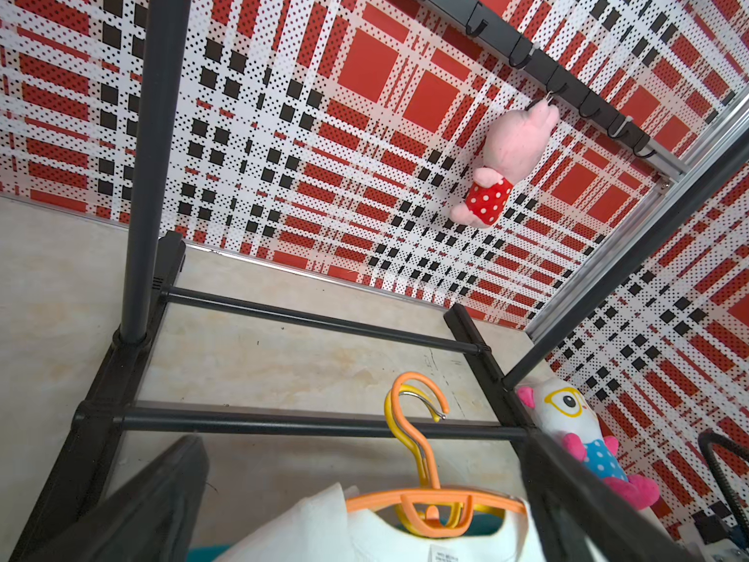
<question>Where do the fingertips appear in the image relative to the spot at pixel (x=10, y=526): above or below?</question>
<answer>Above</answer>
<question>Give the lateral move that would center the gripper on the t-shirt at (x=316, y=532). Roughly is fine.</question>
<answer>Left 1 inch</answer>
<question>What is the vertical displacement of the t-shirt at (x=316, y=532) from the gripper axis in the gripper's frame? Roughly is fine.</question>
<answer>Down 5 inches</answer>
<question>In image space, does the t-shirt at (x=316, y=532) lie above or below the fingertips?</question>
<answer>Below</answer>
